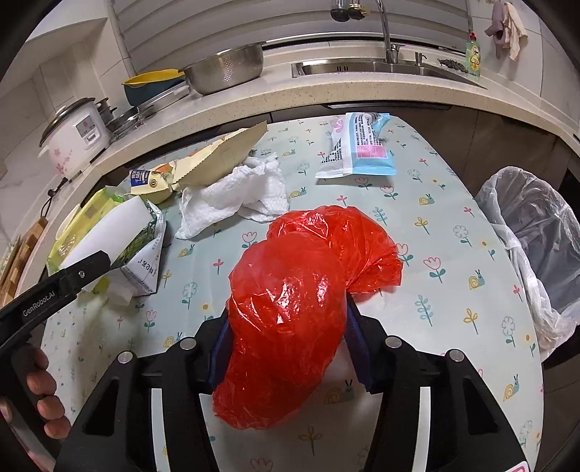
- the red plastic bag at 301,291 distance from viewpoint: 9.4 centimetres
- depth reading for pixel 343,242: 12.5 centimetres
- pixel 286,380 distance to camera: 9.0 centimetres
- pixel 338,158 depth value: 21.9 centimetres
